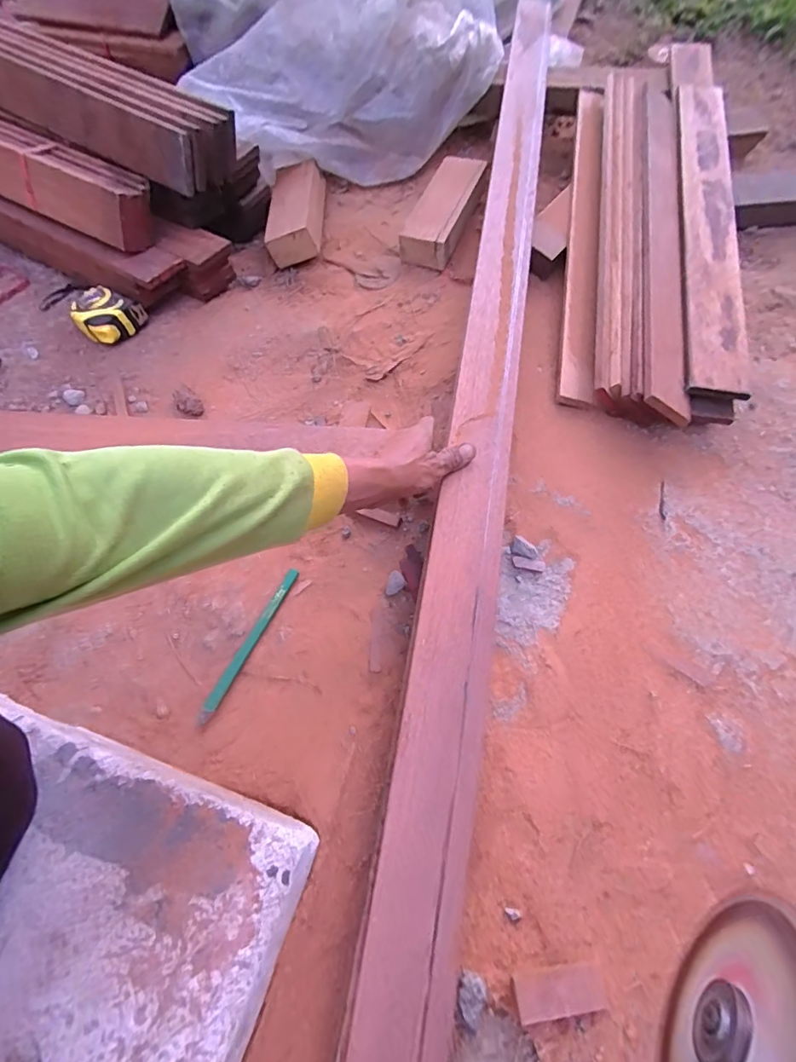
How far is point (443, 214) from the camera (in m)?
0.754
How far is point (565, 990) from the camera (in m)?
0.358
